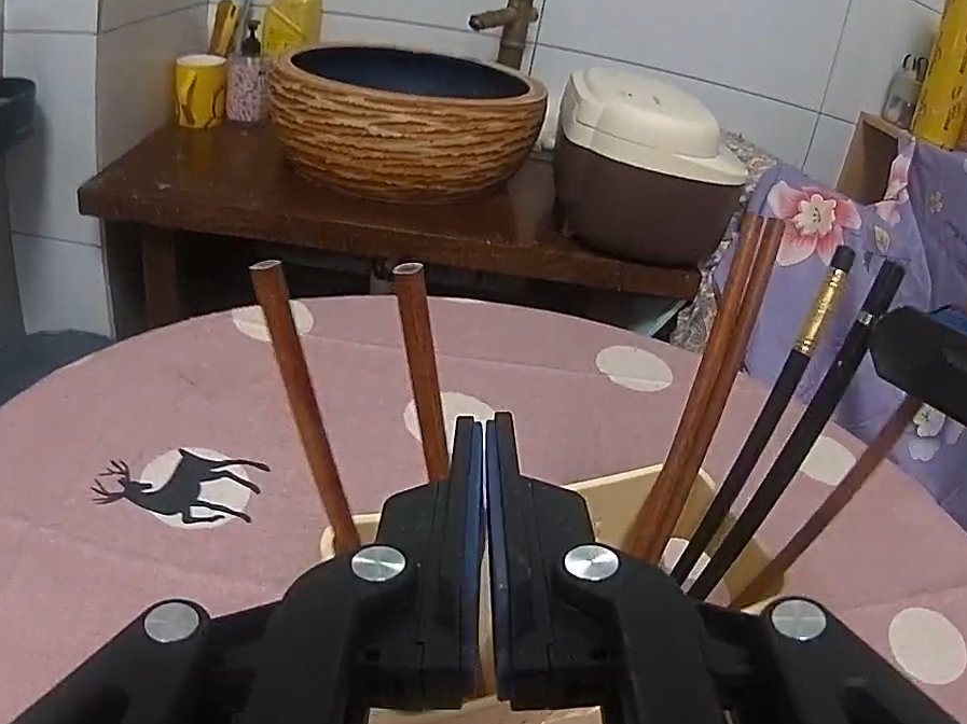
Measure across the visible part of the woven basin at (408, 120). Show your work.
Actual span ~ 34.6 cm
Edge pixels: (269, 108), (536, 144)
Span in pixels = sqrt((536 - 269)**2 + (144 - 108)**2) = 269 px
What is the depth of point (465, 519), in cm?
9.4
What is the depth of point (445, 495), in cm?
10.0
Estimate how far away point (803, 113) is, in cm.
118.4
